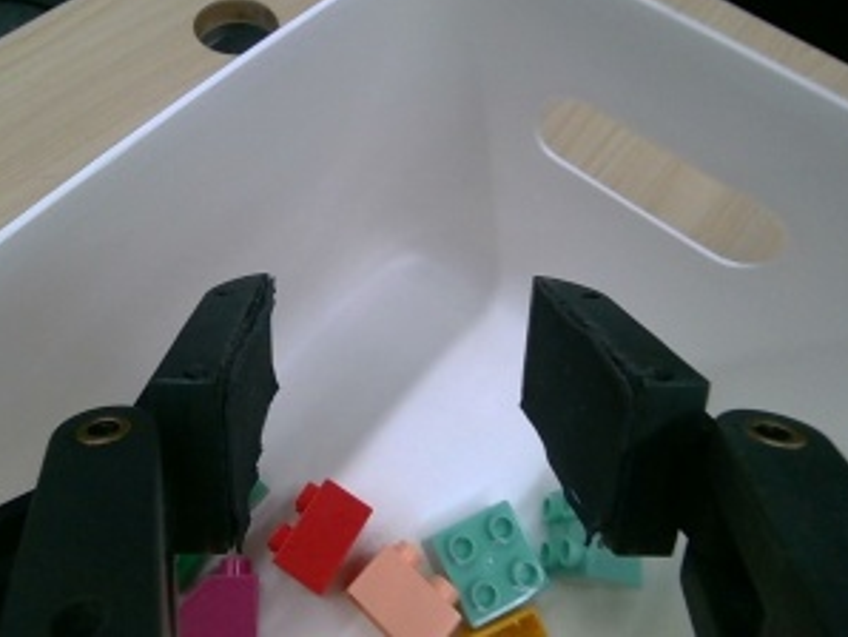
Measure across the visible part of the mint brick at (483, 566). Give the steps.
True size ≈ 3.0 cm
Edges: (454, 583), (528, 541)
Size in the image = √((528 - 454)² + (583 - 541)²) = 85 px
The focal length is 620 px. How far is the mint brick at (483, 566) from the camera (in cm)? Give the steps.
Distance = focal length × true size / size in the image = 620 × 3.0 / 85 = 21.9 cm
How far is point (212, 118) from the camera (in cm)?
14.3
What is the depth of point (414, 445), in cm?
24.8
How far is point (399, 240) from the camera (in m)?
0.281
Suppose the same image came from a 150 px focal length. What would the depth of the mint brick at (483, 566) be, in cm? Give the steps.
Distance = focal length × true size / size in the image = 150 × 3.0 / 85 = 5.3 cm
